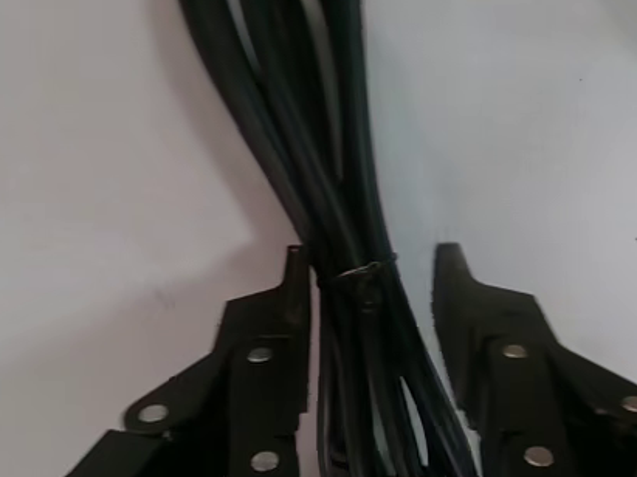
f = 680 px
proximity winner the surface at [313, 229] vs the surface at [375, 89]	The surface at [313, 229]
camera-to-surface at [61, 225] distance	14.8 cm
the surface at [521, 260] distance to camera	19.6 cm
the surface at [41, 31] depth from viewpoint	14.7 cm
